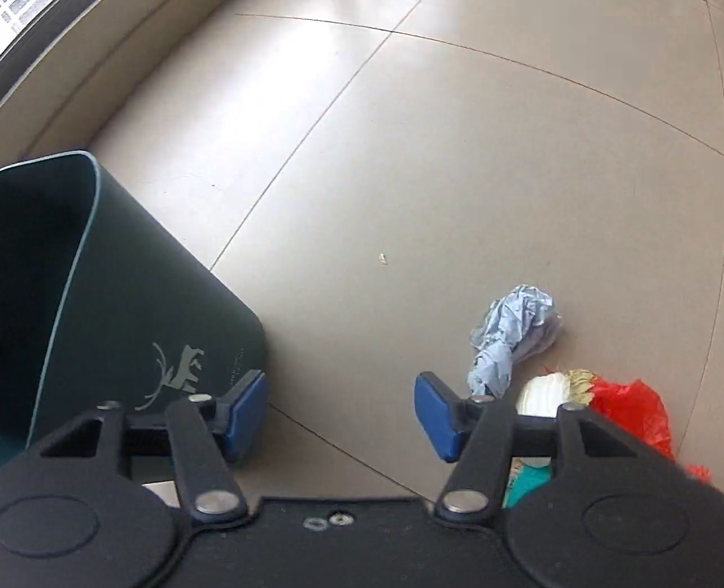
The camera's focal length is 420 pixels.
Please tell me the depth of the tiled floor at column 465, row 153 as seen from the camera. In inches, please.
It's roughly 19.3 in from the lens.

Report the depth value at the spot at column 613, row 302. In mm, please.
Approximately 388 mm.

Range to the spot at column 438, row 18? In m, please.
It's 0.608 m away.

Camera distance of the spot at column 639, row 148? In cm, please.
Approximately 44.9 cm.

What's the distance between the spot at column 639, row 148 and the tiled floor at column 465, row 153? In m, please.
About 0.248 m, straight-line.

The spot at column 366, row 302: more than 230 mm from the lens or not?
yes

